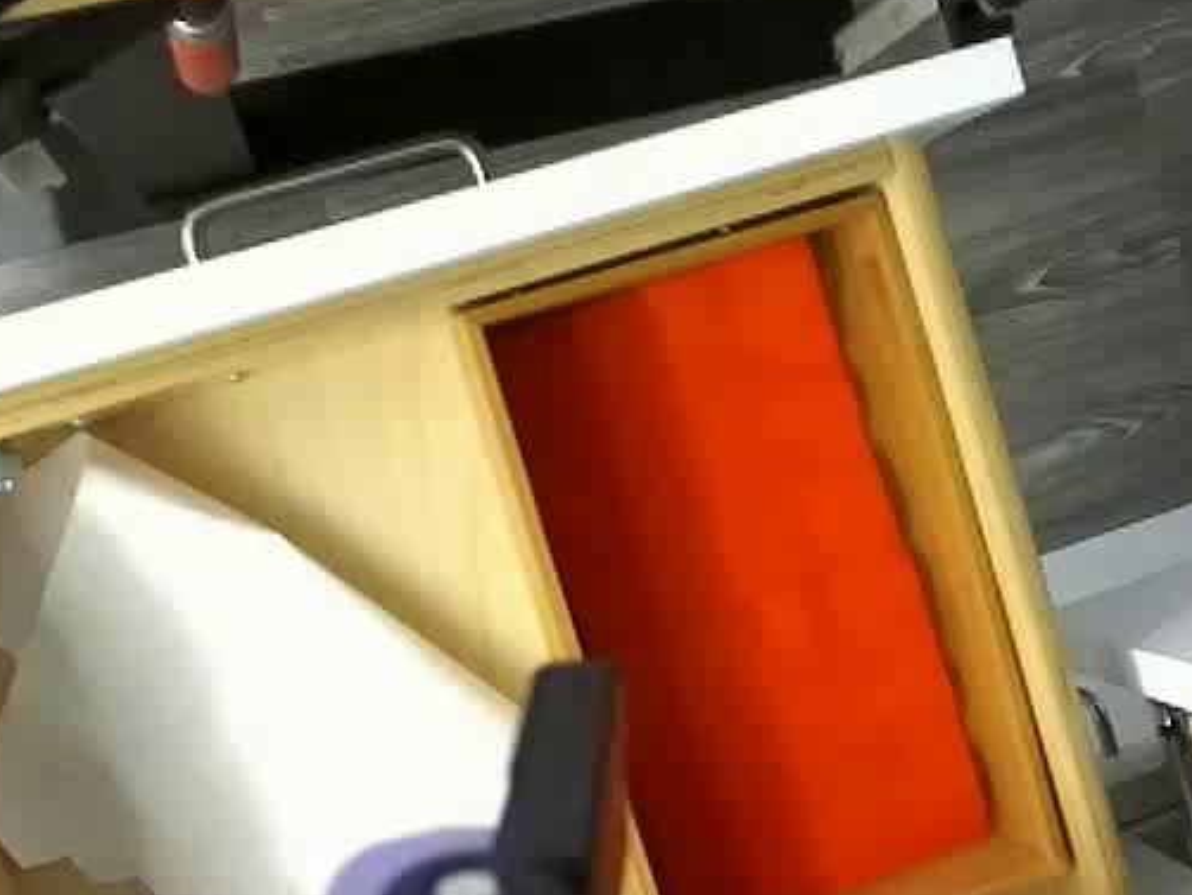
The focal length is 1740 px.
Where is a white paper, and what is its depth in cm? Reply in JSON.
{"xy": [250, 734], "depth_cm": 62.0}
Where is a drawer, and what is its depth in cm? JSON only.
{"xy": [281, 371], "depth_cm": 61.6}
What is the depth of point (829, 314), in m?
0.66
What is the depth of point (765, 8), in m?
1.33
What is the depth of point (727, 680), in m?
0.66
